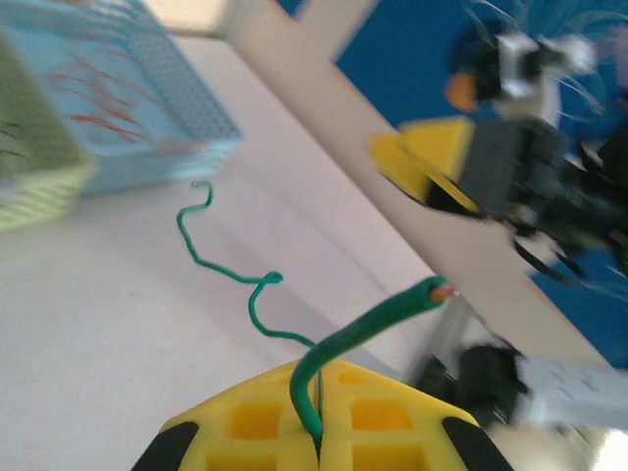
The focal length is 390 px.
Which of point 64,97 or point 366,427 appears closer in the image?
point 366,427

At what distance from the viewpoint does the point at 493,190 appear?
225 mm

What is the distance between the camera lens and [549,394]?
1.315 feet

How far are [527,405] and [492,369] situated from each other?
47 millimetres

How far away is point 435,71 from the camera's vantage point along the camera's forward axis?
65.7cm

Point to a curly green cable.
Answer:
(371,325)

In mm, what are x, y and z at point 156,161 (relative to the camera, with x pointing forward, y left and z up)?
(432, 178, 83)

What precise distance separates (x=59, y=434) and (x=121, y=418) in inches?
1.71

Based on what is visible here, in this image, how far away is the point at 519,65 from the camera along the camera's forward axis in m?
0.262

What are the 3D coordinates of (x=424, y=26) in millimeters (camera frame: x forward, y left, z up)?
(642, -184, 351)

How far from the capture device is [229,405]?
0.227ft

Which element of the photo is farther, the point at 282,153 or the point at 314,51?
the point at 314,51

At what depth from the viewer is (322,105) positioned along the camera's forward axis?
2.580ft

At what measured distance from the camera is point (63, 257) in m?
0.369

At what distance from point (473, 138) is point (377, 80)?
54.6 centimetres

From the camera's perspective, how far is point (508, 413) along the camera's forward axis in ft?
1.357

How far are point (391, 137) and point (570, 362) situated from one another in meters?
0.670

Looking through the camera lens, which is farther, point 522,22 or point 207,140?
point 522,22
